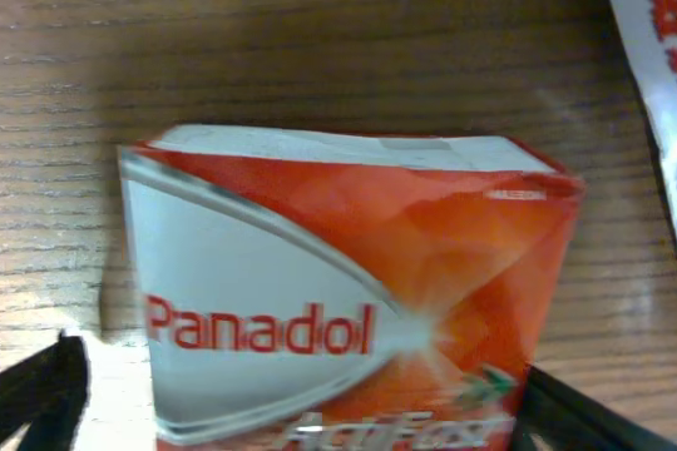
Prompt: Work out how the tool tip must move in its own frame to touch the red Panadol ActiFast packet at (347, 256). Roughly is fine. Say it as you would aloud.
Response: Right by one centimetre, up by four centimetres, back by two centimetres

